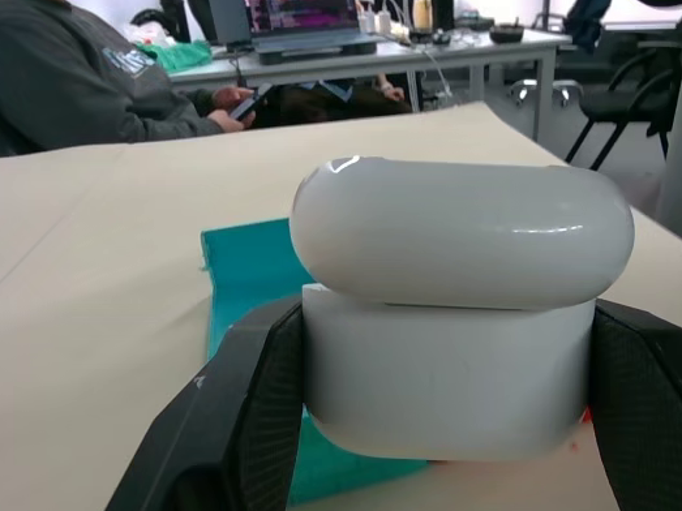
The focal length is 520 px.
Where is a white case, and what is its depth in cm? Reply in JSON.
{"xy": [460, 317], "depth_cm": 8.3}
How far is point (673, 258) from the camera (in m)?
0.305
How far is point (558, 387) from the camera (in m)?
0.086
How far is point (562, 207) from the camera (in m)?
0.076
